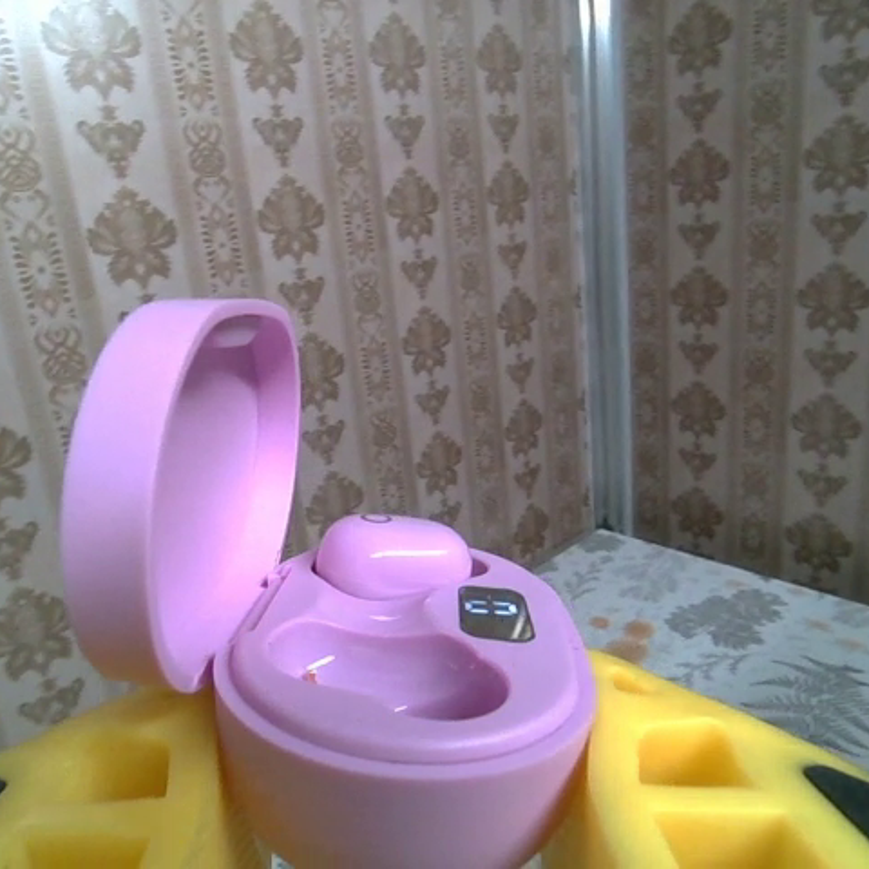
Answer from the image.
Which is it in the photo: is the lid at column 183, row 453 to the left or to the right of the seated earbud at column 375, row 556? left
Which way must the lid at column 183, row 453 move to reach the pink charging case at column 401, row 674, left or right? right
Which direction in the image, down or up, should the lid at column 183, row 453 be moved toward the pink charging case at column 401, row 674? down
